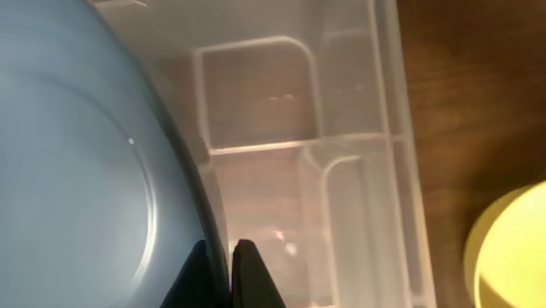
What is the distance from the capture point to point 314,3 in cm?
27.3

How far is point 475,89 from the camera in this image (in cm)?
27.2

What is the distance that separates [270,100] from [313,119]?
0.098 feet

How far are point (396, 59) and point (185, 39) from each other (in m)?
0.14

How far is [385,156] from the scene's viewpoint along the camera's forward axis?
274mm

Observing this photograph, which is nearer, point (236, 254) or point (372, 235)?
point (236, 254)

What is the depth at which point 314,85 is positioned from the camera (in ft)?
0.90

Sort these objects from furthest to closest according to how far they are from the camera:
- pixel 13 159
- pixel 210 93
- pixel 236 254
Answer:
pixel 210 93 → pixel 13 159 → pixel 236 254

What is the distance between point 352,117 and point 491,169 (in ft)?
0.28

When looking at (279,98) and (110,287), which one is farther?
(279,98)

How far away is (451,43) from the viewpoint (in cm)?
27.2

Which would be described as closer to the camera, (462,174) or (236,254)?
(236,254)

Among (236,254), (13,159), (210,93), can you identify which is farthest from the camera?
(210,93)

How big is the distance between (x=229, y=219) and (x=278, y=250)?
1.42 inches

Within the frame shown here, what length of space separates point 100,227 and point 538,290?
0.836ft

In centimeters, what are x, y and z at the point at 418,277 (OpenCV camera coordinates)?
(8.6, 7.3, 27.4)

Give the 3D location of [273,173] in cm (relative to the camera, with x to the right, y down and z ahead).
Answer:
(-0.1, 1.2, 27.5)

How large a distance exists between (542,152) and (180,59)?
8.96 inches

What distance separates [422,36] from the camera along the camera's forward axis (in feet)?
0.89

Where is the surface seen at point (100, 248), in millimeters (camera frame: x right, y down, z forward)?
(-56, 31, 134)

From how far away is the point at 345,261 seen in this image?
0.28m

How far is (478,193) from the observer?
27.2 cm

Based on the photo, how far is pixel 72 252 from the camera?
0.13 metres
